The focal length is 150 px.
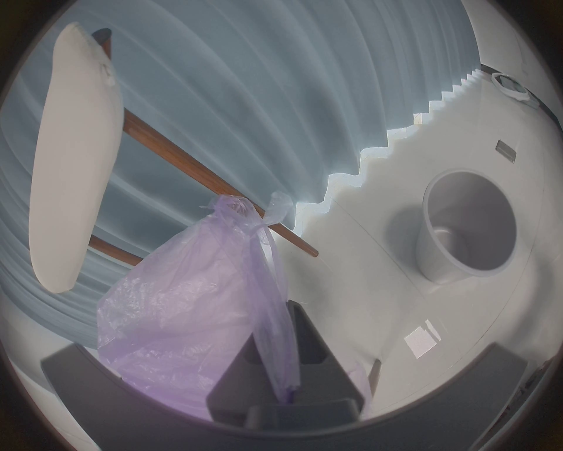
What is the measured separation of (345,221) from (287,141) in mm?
357

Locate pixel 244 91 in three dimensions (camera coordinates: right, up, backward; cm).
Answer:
(-8.7, 31.7, -28.0)

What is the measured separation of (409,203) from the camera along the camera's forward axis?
43.6cm

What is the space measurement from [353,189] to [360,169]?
11.5 cm

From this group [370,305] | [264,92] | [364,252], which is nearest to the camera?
[264,92]

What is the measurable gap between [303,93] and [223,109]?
233mm

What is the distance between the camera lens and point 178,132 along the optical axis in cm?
26.6

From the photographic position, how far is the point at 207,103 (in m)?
0.292

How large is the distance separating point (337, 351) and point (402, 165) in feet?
2.398

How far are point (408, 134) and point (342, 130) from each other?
0.445 m

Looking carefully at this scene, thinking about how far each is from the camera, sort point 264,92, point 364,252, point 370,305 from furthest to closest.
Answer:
point 364,252
point 370,305
point 264,92

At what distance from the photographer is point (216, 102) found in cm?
30.2

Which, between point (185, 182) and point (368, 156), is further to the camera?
point (368, 156)

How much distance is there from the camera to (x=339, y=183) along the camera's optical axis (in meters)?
0.653

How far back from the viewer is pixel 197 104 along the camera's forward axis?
0.899 ft

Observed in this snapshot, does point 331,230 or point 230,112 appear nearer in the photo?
point 230,112

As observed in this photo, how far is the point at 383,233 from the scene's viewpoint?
0.456 m

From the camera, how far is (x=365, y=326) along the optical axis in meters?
0.365

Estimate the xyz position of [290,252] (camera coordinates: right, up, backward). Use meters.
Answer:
(0.038, -0.110, -0.643)

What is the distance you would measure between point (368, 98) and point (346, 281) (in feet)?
2.134

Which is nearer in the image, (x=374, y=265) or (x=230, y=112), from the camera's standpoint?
(x=230, y=112)

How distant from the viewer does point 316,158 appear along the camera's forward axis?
1.753ft

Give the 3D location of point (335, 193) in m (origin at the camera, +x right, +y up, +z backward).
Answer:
(0.238, 0.145, -0.645)
